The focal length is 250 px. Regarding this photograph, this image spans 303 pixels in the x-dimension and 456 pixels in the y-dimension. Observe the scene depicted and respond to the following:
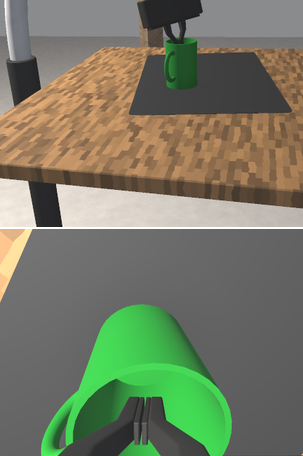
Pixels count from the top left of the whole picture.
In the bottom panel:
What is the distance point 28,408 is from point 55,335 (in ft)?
0.24

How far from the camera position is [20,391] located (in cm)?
22.2

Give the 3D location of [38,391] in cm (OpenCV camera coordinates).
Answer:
(-9.7, 4.2, 22.3)

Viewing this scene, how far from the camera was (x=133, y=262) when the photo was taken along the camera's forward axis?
0.19m

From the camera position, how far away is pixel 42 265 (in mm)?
188

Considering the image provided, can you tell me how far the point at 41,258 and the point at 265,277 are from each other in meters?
0.17

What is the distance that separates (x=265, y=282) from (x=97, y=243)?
13.6cm

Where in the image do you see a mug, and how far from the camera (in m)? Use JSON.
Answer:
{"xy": [138, 351], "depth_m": 0.115}

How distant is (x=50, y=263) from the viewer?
18.8 centimetres

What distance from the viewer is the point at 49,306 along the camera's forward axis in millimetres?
199

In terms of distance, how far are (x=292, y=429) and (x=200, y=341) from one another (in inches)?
5.86

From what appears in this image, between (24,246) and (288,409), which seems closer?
(24,246)

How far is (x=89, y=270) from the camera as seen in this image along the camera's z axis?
191mm

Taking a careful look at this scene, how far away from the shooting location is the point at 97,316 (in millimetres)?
204

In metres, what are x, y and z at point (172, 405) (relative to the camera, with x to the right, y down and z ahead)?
(0.016, 0.046, 0.186)

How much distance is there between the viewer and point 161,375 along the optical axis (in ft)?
0.73
